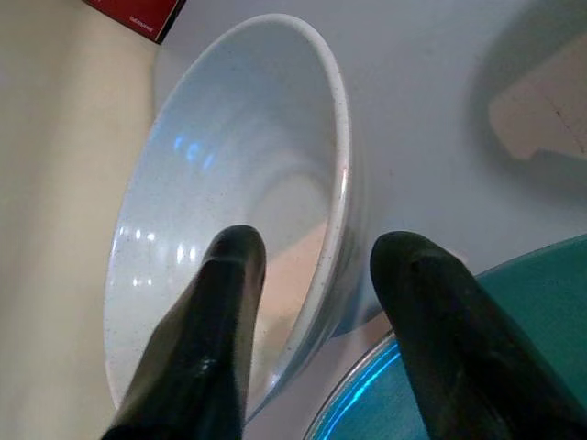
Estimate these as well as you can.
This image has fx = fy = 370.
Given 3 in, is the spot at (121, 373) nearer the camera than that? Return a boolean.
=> false
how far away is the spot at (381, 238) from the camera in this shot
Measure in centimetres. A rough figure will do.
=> 10 cm
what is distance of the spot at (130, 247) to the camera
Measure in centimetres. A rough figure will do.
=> 19 cm
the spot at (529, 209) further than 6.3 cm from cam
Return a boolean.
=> true
